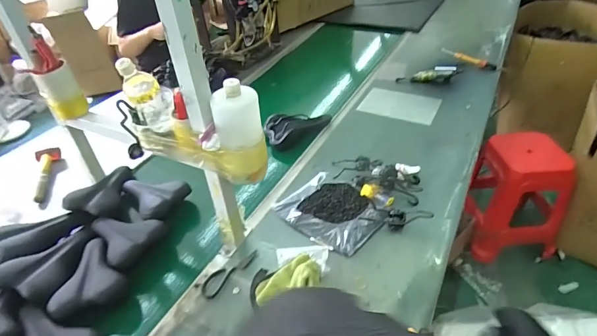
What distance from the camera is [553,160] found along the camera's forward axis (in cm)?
158.4

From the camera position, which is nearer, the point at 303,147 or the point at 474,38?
the point at 303,147

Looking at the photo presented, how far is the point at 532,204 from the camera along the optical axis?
6.236 feet

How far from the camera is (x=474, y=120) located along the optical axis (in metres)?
1.393

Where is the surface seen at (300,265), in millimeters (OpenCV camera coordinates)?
(4, 225, 871)

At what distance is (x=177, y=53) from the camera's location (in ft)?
2.193

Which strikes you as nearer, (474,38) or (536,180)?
(536,180)

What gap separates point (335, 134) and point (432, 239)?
52.4 cm

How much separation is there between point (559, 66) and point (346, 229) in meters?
1.690

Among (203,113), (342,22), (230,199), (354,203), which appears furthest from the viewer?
(342,22)

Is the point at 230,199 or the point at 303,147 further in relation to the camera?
the point at 303,147

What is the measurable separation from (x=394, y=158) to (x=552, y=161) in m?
0.811

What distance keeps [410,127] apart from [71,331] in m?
1.187

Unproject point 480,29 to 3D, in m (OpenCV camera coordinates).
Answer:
(1.045, -0.794, 2.166)

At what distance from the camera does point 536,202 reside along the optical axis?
6.220ft

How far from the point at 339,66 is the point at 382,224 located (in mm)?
1694

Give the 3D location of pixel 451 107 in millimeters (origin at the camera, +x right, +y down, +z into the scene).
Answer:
(610, -240, 1498)

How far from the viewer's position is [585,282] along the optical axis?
5.442ft

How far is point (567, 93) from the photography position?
6.408 feet

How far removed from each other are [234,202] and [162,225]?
244 millimetres

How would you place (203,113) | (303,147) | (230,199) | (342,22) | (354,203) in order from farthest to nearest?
(342,22), (303,147), (354,203), (230,199), (203,113)

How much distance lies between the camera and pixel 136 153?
85.6 cm

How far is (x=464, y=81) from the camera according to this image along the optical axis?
1.649 metres
